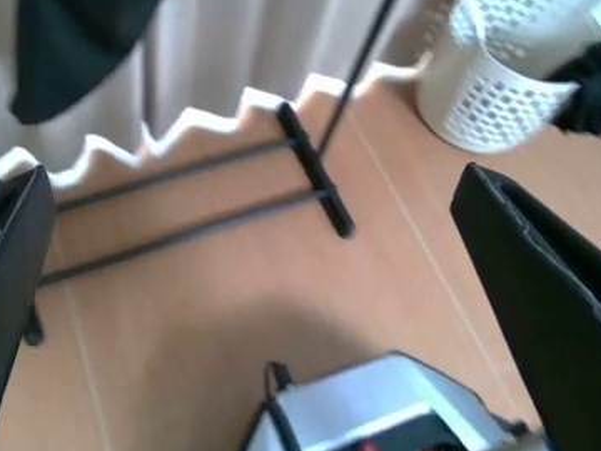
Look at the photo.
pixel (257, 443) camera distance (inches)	35.4
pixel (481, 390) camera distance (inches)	49.3
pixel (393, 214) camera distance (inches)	55.3
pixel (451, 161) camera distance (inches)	60.2
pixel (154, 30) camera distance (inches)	38.6
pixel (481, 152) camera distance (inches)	61.2
